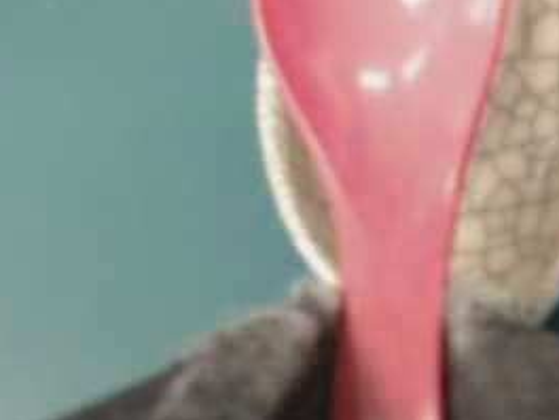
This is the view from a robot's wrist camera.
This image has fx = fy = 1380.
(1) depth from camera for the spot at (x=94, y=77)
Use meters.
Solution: approximately 0.268 meters
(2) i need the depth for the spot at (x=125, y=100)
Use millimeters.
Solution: approximately 263 millimeters
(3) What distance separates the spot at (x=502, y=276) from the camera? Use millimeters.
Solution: approximately 209 millimeters
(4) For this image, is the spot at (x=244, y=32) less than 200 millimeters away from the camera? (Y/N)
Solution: N
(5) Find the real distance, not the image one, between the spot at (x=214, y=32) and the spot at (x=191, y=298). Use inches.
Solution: approximately 2.3 inches
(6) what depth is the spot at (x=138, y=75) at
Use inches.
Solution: approximately 10.5 inches
